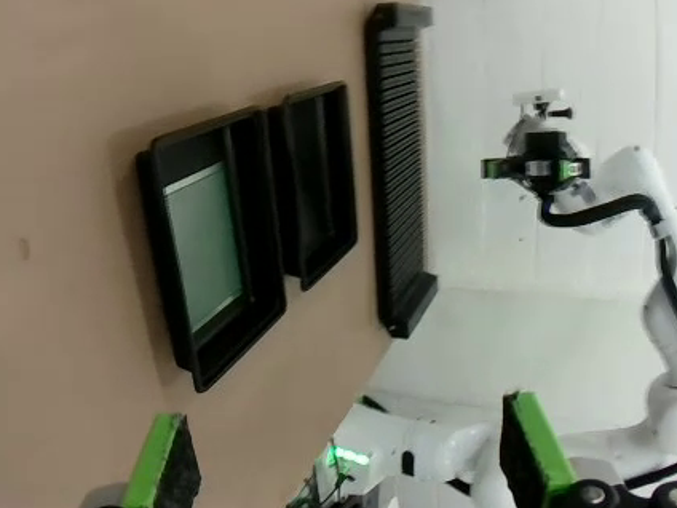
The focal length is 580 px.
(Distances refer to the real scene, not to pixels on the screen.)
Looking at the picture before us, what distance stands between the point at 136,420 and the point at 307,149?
31.2cm

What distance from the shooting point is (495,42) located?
1756 mm

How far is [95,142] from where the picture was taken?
0.325 metres

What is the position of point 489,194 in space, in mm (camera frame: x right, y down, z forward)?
(517, -205, 1931)

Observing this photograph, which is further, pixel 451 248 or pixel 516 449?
pixel 451 248

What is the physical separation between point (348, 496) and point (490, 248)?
112.5cm

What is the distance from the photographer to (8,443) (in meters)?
0.278

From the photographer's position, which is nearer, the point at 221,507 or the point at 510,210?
the point at 221,507

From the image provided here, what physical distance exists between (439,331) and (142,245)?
1813 millimetres

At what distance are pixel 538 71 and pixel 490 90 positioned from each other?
0.174 m

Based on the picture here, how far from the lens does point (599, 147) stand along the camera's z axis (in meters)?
1.746

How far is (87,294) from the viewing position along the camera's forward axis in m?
0.332

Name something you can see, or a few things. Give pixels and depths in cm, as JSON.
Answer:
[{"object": "BCB", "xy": [206, 245], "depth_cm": 44.2}, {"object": "slotted rack", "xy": [398, 165], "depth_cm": 79.2}]

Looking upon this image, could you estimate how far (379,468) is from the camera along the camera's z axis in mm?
1030

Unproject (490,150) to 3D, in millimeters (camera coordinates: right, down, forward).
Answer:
(515, -348, 1888)

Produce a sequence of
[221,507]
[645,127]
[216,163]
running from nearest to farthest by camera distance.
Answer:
[216,163] → [221,507] → [645,127]

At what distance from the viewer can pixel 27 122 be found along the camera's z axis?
27.6 cm

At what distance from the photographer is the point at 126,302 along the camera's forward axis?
36.7 centimetres
